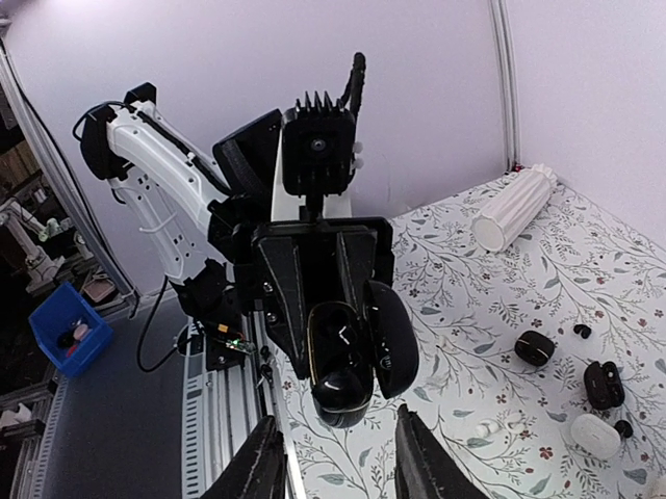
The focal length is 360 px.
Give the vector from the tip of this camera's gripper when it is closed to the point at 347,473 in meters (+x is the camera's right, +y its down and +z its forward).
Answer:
(0.014, 0.216, 0.269)

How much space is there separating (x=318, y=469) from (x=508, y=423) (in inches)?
9.25

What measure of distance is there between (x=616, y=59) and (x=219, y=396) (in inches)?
34.43

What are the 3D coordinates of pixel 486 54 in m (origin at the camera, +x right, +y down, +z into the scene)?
(0.356, -0.451, 0.694)

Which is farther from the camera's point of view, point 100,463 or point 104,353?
point 104,353

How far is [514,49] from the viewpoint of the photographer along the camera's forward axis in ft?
2.167

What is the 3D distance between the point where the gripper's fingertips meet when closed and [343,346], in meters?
0.046

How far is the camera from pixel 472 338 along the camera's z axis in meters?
0.470

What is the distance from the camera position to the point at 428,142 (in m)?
0.778

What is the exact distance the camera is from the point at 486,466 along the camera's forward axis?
0.321 meters

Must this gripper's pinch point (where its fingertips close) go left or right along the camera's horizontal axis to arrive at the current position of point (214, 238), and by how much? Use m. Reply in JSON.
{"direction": "left", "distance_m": 0.118}

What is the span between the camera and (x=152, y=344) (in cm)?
63.4

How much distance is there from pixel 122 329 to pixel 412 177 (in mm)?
767

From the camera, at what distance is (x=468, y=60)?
0.693 metres

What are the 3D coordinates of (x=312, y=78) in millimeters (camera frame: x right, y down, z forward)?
(-42, -328, 638)

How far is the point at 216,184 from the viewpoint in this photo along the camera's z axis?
13.39 inches

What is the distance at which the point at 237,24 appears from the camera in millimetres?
546

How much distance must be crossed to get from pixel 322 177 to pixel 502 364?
384 mm

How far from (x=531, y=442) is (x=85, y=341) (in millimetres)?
808

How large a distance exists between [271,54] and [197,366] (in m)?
0.582

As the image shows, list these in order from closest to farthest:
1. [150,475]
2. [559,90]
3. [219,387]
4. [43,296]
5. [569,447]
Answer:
[569,447] → [150,475] → [219,387] → [559,90] → [43,296]

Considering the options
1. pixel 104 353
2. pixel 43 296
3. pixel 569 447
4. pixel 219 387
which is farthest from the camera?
pixel 43 296

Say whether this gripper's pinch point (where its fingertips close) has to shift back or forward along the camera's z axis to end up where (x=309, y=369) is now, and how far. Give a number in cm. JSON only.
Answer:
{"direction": "forward", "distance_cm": 3.9}

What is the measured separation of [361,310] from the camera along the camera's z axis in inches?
6.35

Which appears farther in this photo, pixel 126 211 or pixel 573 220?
pixel 126 211

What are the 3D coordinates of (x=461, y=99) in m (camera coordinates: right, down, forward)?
(0.295, -0.343, 0.739)

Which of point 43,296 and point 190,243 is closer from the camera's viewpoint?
point 190,243
